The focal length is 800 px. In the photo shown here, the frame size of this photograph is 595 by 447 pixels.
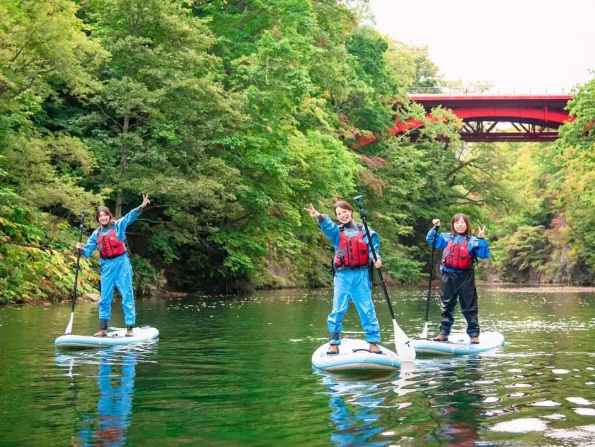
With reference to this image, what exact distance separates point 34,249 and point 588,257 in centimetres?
4201

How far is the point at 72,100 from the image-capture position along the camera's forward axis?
27.7 metres

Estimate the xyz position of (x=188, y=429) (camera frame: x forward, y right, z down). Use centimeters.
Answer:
(568, -77, 146)

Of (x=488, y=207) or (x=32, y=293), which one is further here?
(x=488, y=207)

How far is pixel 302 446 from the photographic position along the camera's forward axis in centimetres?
518

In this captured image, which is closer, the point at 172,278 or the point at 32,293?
the point at 32,293

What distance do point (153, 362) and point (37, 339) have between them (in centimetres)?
328

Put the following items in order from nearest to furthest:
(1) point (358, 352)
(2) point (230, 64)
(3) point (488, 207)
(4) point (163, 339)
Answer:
(1) point (358, 352) → (4) point (163, 339) → (2) point (230, 64) → (3) point (488, 207)

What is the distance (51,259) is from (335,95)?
65.3ft

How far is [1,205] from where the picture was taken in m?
20.7

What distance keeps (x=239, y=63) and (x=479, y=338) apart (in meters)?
20.6

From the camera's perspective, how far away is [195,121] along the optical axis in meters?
27.2

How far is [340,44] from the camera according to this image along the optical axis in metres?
38.0

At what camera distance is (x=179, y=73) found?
25828mm

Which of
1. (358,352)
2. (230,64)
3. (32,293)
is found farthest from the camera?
(230,64)

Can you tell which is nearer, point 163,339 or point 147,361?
point 147,361

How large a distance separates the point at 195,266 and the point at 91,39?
9.15m

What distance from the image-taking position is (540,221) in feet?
221

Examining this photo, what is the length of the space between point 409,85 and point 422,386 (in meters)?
49.6

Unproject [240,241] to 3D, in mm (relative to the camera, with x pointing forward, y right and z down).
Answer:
(28656, -2042, 641)

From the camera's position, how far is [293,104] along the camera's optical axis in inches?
1188

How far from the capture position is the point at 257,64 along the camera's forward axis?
28766 millimetres

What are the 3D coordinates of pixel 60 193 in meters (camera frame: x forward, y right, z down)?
(21.53, -6.38, -0.79)
